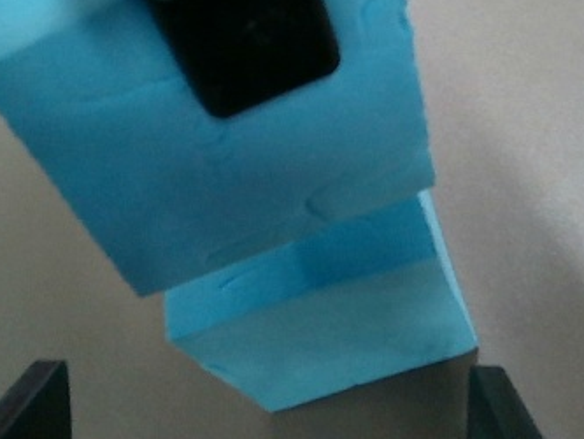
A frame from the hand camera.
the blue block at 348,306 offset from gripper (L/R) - Right 0.7 in.
